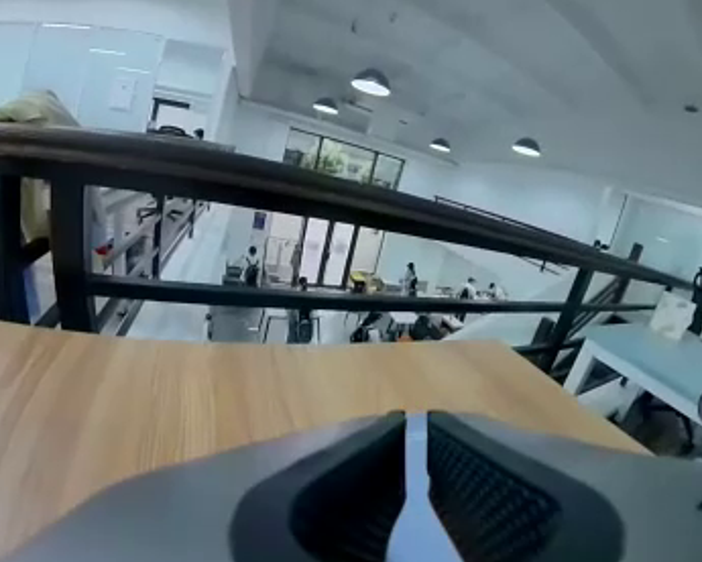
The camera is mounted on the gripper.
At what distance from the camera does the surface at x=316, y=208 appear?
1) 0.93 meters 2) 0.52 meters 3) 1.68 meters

2)

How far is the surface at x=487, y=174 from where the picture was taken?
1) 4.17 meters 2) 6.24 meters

2)

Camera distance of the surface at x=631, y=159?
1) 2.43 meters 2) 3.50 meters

2)

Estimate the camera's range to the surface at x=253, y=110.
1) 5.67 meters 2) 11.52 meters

1)

